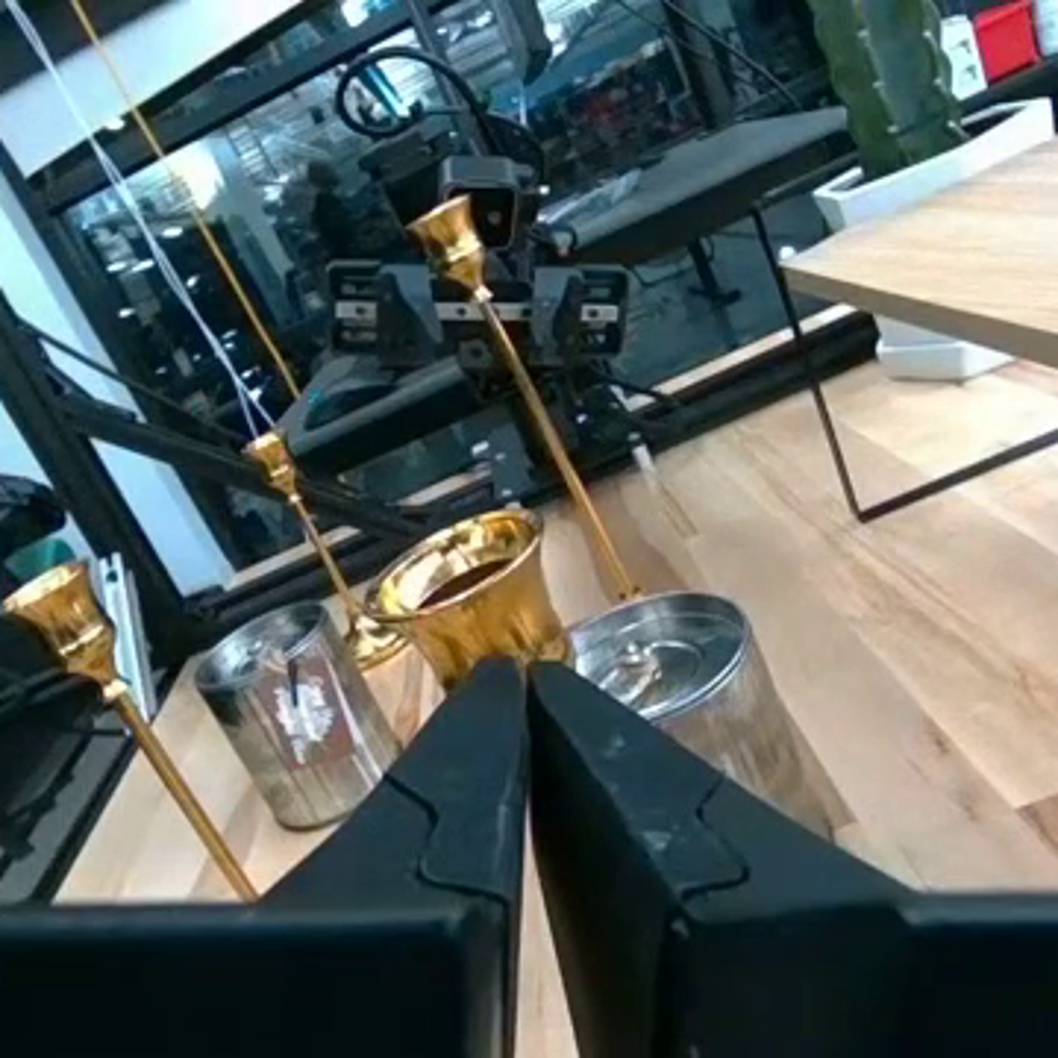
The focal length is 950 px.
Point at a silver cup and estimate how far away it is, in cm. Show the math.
Position in the image: (286, 692)
Opposite edges: (239, 753), (363, 679)
Size in the image = √((363 − 239)² + (753 − 679)²) = 144 px
True size ≈ 7.0 cm
Distance = focal length × true size ÷ size in the image = 950 × 7.0 ÷ 144 = 46.2 cm
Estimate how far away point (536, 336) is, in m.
0.563
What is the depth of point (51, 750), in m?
0.849
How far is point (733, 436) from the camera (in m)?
0.711
